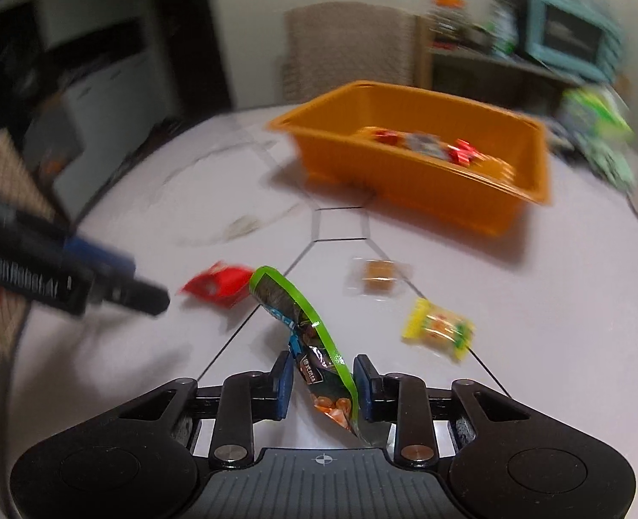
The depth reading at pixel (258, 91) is 128.8 centimeters.
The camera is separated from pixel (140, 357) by 20.5 centimeters.
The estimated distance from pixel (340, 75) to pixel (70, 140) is 182.1 centimeters.
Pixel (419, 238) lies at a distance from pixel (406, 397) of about 20.5 centimeters.
